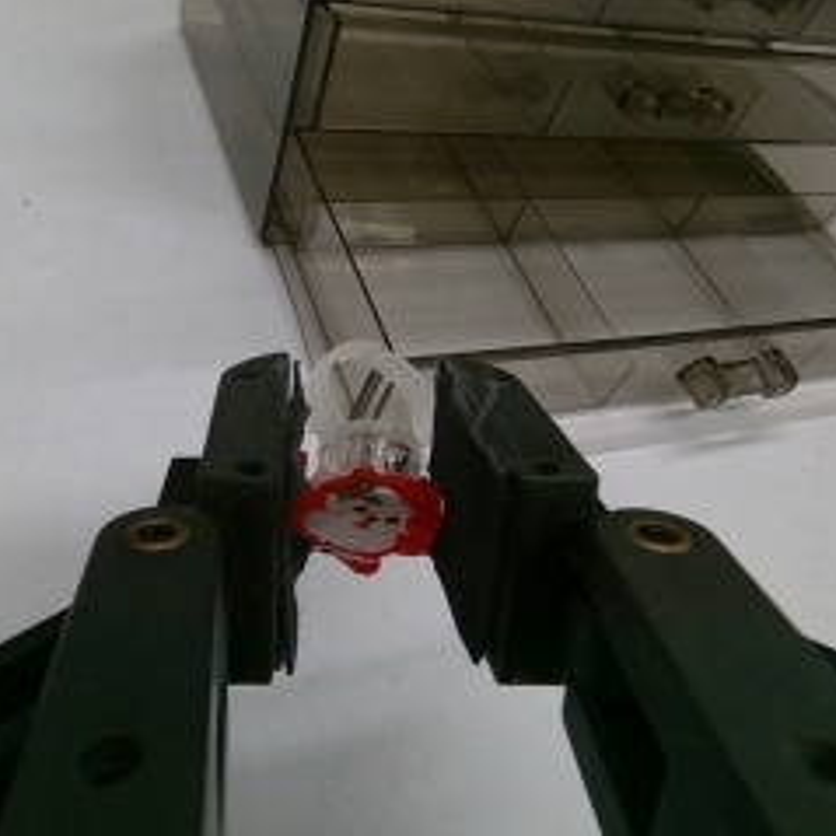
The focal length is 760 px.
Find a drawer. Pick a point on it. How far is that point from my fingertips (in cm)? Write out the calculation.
Where the fingertips would meet: pixel (379, 430), depth: about 11.2 cm
Drawer: pixel (428, 75), depth: about 19.5 cm
Ahead = object depth - fingertip depth = 19.5 - 11.2 = 8.3 cm
Right of the fingertips: about 2.0 cm
Down from the fingertips: about -9.0 cm
Distance = sqrt(ahead^2 + right^2 + down^2) = sqrt(8.3^2 + 2.0^2 + (-9.0)^2) = 12.4 cm
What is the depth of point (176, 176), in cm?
23.9
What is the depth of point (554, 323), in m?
0.23
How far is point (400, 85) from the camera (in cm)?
19.5
